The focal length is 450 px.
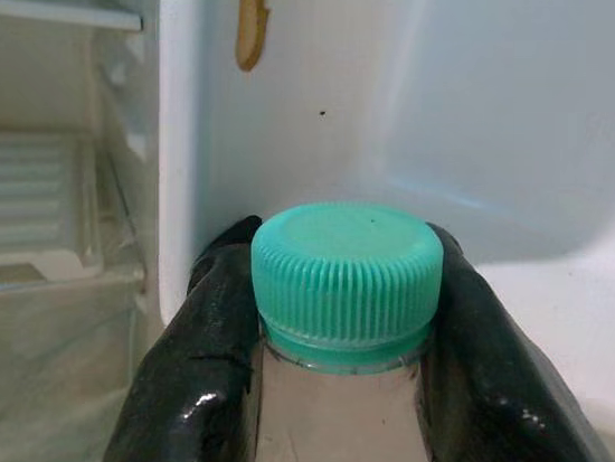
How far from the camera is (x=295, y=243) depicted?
6.8 centimetres

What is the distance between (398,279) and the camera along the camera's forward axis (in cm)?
6.2

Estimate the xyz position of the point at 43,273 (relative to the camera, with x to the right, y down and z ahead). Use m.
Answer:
(-0.167, 0.027, 0.280)

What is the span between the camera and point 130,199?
11.70 inches

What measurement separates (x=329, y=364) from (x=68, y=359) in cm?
32.7

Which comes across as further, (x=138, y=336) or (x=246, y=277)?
(x=138, y=336)

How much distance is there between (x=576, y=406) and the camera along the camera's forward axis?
6.2 cm

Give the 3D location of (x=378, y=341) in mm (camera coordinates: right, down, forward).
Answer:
(10, 16, 64)

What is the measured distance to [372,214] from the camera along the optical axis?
0.079 m

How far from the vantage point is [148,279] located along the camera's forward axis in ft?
0.985

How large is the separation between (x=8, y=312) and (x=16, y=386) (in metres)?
0.072

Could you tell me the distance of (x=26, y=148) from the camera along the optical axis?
1.211 feet

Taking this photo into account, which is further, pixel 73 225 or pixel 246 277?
pixel 73 225

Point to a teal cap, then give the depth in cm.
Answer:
(347, 269), 6.2 cm

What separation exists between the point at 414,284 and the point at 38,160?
1.234ft

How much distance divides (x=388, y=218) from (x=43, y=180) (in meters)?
0.331

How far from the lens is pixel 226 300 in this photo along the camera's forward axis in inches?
2.61
